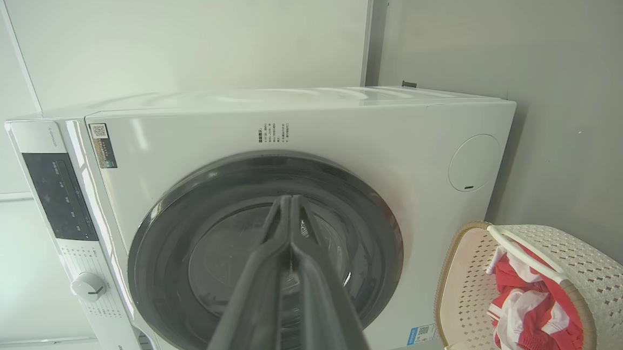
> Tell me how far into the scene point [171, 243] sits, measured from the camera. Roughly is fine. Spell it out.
Four hundred thirty-one millimetres.
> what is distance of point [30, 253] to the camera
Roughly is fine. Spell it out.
One thousand three hundred five millimetres.
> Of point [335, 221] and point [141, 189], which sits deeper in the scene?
Point [335, 221].
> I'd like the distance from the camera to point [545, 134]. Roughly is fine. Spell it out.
Four hundred fifty-nine millimetres.
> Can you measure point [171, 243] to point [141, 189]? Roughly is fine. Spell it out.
One hundred one millimetres.
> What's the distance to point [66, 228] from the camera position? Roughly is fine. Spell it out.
Four hundred fifty-five millimetres.
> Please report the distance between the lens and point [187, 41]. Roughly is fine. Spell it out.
One thousand sixty-four millimetres.
